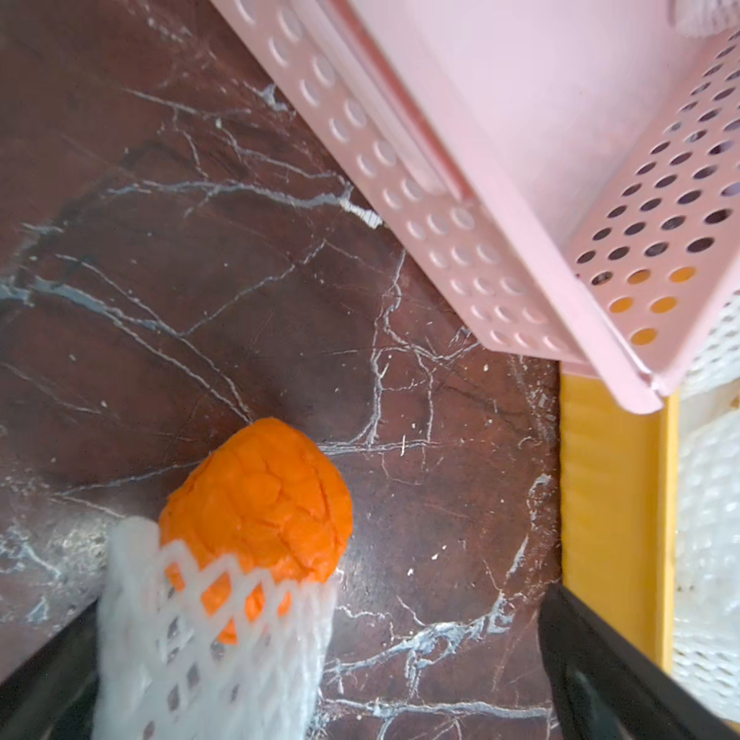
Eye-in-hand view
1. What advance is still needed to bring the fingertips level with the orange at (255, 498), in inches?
1.0 inches
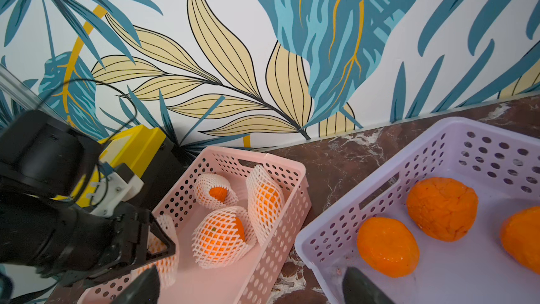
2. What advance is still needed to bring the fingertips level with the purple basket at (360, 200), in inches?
5.8 inches
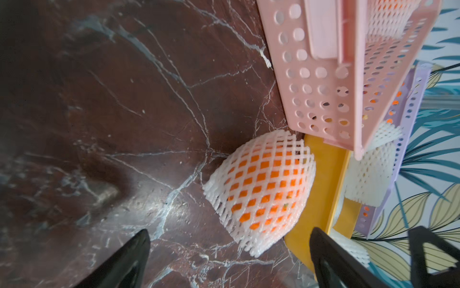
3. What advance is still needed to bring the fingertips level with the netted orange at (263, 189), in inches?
1.2 inches
